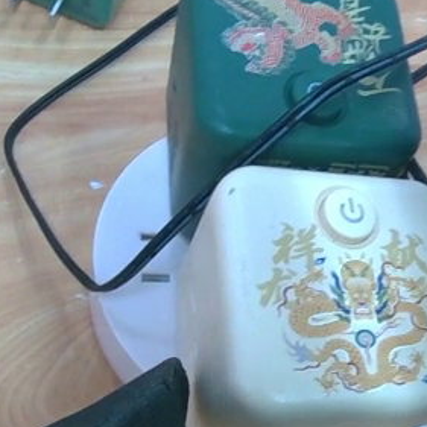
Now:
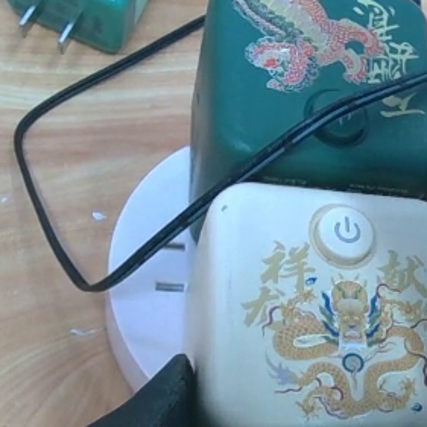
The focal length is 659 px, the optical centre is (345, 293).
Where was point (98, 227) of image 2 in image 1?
[95, 195]
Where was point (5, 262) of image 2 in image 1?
[8, 230]
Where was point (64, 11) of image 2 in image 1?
out of view
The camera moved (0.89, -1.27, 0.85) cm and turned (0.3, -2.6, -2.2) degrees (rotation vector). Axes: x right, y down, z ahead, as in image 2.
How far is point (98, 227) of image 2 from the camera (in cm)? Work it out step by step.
Same point in image 1: (95, 195)
Lens distortion: small
With the camera's turn undone = (95, 195) rotated by (-0.3, 2.6, 2.2) degrees = (133, 191)
Disparity in y = 191 − 227 = -36 px
Pixels from centre = 191 − 293 = -102 px
Depth = (focal length × move down − pixels from centre × move ahead) ÷ disparity = (659 × (-1.27) − (-102) × 0.85) ÷ (-36) = (-836.93 − (-86.7)) ÷ (-36) = -750.23 ÷ (-36) = 20.8 cm
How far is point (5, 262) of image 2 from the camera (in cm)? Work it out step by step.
Same point in image 1: (8, 230)
Lens distortion: small
With the camera's turn undone = (8, 230) rotated by (-0.3, 2.6, 2.2) degrees = (48, 223)
Disparity in x = 48 − 5 = 43 px
Pixels from centre = 48 − 345 = -297 px
Depth = (focal length × move right − pixels from centre × move ahead) ÷ disparity = (659 × 0.89 − (-297) × 0.85) ÷ 43 = (586.51 − (-252.45)) ÷ 43 = 838.96 ÷ 43 = 19.5 cm
